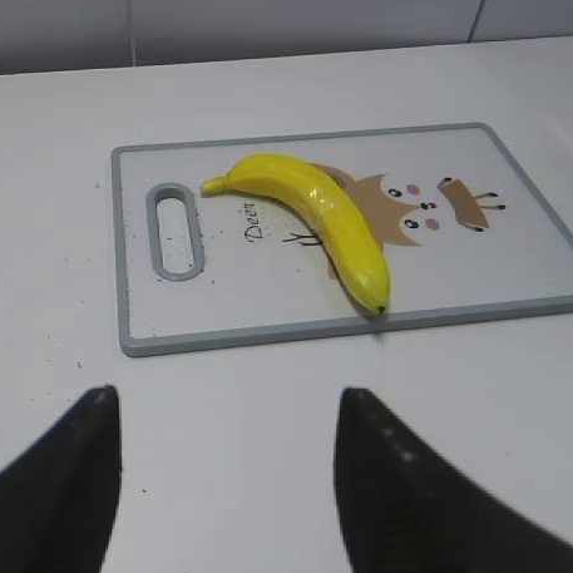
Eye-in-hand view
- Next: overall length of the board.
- I'd put the board at 14.3 in.
